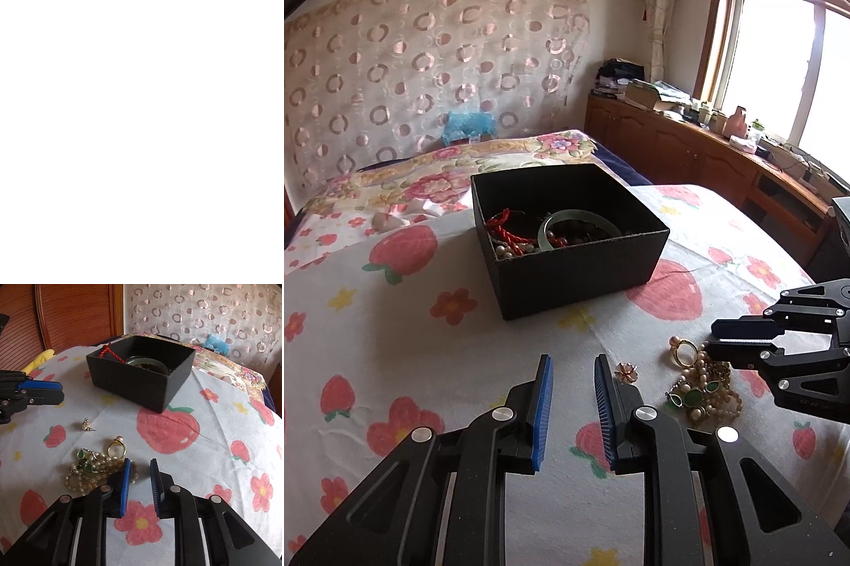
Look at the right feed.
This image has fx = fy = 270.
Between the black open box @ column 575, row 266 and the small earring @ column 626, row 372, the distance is 0.074 m.
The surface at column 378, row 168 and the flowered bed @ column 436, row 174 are 0.361 m apart.
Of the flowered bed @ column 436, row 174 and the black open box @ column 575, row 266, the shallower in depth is the black open box.
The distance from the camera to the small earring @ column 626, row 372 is 0.156 m.
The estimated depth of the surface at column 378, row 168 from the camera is 0.948 m.
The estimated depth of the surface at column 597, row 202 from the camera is 0.260 m.
